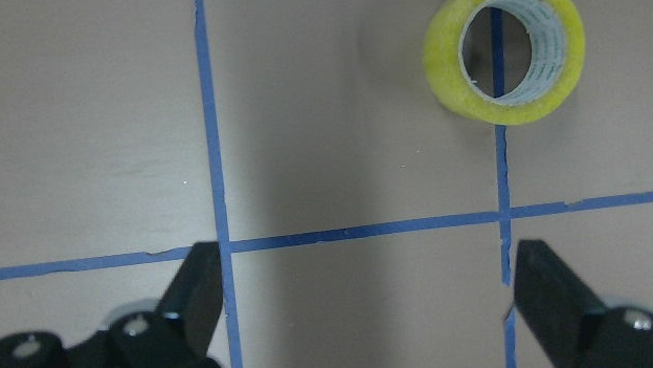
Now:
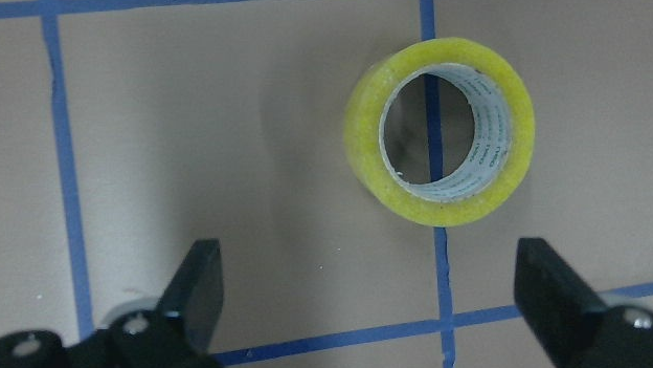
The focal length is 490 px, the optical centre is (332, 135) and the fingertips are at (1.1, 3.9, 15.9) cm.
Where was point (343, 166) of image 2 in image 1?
[423, 83]
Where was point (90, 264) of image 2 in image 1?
[223, 159]
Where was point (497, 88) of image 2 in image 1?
[555, 13]
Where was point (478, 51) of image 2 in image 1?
out of view
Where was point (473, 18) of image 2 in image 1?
out of view
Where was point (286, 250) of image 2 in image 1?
[375, 151]
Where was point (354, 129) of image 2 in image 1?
[439, 45]
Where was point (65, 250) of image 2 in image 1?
[205, 146]
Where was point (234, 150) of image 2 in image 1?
[336, 68]
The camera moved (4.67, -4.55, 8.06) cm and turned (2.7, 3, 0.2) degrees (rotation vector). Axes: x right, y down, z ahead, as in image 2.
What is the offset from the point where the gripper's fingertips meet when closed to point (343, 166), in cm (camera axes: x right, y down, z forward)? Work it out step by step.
In image 1: (423, 83)
Lens distortion: small
With the camera's turn undone = (423, 83) rotated by (-2.7, -3, -0.2) degrees = (396, 106)
Shift in y = 106 − 166 = -60 px
Pixels from centre = 106 − 135 = -29 px
Depth = (focal length × move down − pixels from centre × move ahead) ÷ shift = (490 × (-4.55) − (-29) × 8.06) ÷ (-60) = (-2229.5 − (-233.74)) ÷ (-60) = -1995.76 ÷ (-60) = 33.3 cm
Right of the camera = (x − centre x) × depth ÷ focal length = (343 − 332) × 33.3 ÷ 490 = 0.7 cm
Down from the camera = (y − centre y) × depth ÷ focal length = (166 − 135) × 33.3 ÷ 490 = 2.1 cm
From the fingertips = (right, down, depth) − fingertips = (0.7, 2.1, 33.3) − (1.1, 3.9, 15.9) = (-0.4, -1.8, 17.4) cm
Between the fingers? no
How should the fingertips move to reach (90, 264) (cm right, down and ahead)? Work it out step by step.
In image 1: (223, 159)
Lens distortion: small
With the camera's turn undone = (223, 159) rotated by (-2.7, -3, -0.2) degrees = (195, 183)
Shift in x = 195 − 90 = 105 px
Pixels from centre = 195 − 332 = -137 px
Depth = (focal length × move right − pixels from centre × move ahead) ÷ shift = (490 × 4.67 − (-137) × 8.06) ÷ 105 = (2288.3 − (-1104.22)) ÷ 105 = 3392.52 ÷ 105 = 32.3 cm
Right of the camera = (x − centre x) × depth ÷ focal length = (90 − 332) × 32.3 ÷ 490 = -16.0 cm
Down from the camera = (y − centre y) × depth ÷ focal length = (264 − 135) × 32.3 ÷ 490 = 8.5 cm
From the fingertips = (right, down, depth) − fingertips = (-16.0, 8.5, 32.3) − (1.1, 3.9, 15.9) = (-17.1, 4.6, 16.4) cm
Between the fingers? no
